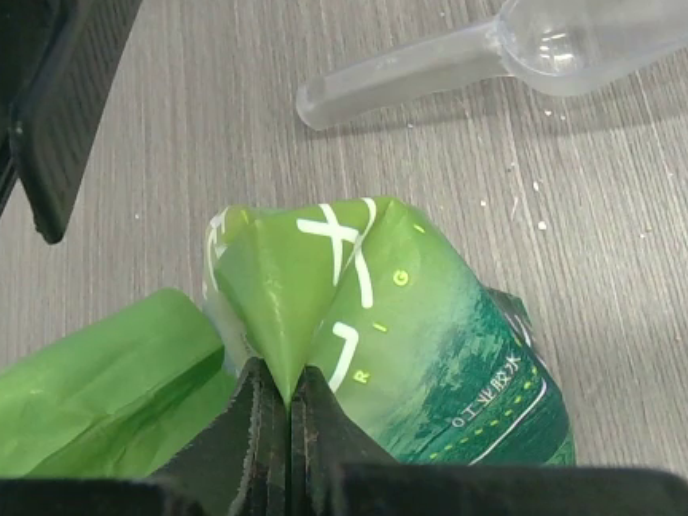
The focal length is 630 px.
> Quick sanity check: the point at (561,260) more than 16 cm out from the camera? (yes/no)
Yes.
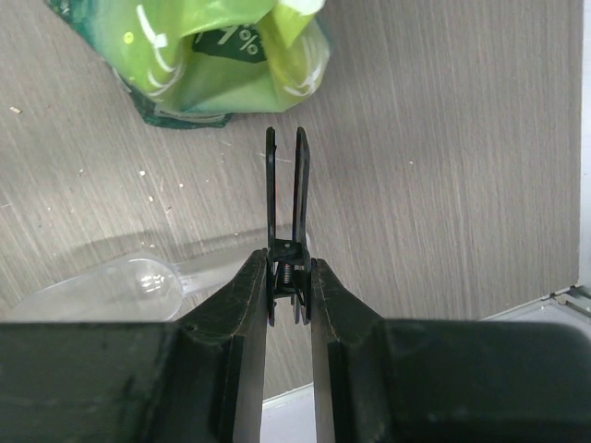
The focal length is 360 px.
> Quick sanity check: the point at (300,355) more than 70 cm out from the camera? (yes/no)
No.
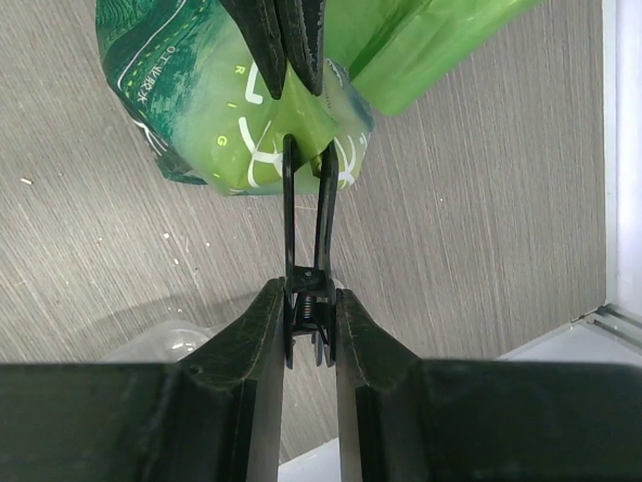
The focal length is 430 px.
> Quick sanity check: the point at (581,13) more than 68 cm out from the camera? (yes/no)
No.
